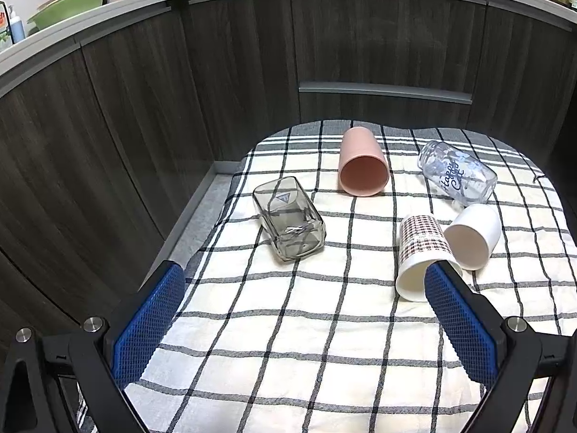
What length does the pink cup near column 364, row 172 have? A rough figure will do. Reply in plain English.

The overall length of the pink cup near column 364, row 172 works out to 11 cm.

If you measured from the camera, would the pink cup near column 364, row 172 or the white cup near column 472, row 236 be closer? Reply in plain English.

Of the two, the pink cup near column 364, row 172 and the white cup near column 472, row 236, the one nearest the camera is the white cup.

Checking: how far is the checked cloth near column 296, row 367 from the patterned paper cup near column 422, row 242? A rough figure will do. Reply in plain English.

The distance separating the checked cloth near column 296, row 367 and the patterned paper cup near column 422, row 242 is roughly 18 cm.

